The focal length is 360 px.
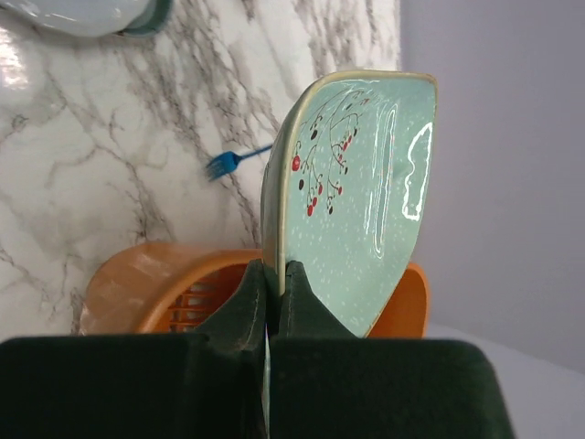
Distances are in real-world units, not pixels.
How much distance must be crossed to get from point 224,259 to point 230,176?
21.0 centimetres

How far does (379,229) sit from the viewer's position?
241 millimetres

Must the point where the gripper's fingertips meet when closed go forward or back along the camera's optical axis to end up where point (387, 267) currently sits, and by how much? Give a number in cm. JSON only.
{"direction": "forward", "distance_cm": 10.2}

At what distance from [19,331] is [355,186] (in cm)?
30.7

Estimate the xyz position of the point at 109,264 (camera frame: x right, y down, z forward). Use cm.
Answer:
(-17.0, 4.0, 32.6)

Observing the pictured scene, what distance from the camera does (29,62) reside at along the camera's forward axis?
282 millimetres

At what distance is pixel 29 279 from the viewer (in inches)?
11.82

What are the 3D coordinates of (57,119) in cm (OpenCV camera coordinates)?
(-20.1, -8.6, 29.9)

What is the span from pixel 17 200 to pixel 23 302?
8.6 centimetres

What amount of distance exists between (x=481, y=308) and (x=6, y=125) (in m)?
0.769

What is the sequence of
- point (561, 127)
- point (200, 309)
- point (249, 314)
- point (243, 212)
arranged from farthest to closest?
point (561, 127) → point (243, 212) → point (200, 309) → point (249, 314)

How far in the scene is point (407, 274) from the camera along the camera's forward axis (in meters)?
0.439

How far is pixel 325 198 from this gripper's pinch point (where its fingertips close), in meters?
0.043

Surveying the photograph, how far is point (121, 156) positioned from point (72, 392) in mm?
348

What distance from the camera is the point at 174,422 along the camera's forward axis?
1.28 inches

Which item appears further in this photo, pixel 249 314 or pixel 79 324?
pixel 79 324

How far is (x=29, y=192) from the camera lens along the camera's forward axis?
0.293m

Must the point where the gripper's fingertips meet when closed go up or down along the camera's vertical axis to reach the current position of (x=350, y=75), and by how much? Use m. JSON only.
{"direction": "up", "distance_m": 0.083}

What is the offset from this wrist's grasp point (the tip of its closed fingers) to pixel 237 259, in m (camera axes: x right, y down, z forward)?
(-0.033, 0.006, 0.091)

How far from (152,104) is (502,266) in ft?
2.054

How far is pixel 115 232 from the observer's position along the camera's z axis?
0.344 m

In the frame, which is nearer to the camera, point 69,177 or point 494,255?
point 69,177

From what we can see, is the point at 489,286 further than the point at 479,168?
Yes

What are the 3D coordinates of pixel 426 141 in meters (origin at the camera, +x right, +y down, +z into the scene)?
(0.096, -0.059, 0.262)

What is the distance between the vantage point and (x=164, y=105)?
14.20 inches

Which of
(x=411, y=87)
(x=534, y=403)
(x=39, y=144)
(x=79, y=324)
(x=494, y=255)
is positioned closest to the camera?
(x=411, y=87)

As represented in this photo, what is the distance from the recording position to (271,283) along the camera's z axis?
0.377ft
